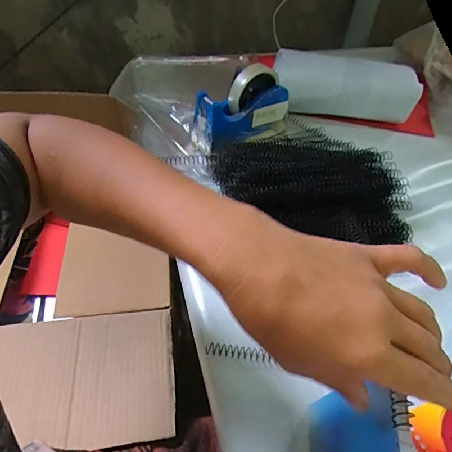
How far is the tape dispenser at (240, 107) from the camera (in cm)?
56.8
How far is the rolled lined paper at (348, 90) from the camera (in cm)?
65.0
